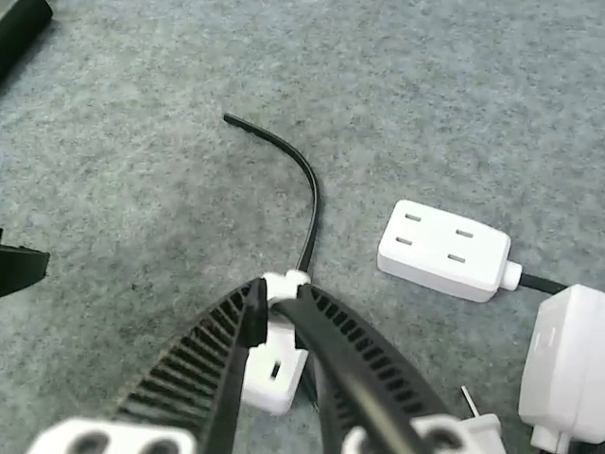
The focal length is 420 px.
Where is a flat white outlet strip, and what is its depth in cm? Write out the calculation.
Position in the image: (445, 251)
Endpoints: (384, 231), (520, 277)
Apparent size = sqrt((520 - 384)^2 + (277 - 231)^2) = 144 px
True size: about 5.7 cm
Distance = focal length * true size / apparent size = 420 * 5.7 / 144 = 16.6 cm
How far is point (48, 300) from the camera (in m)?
0.206
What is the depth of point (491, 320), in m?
0.177
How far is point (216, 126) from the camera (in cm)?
24.9
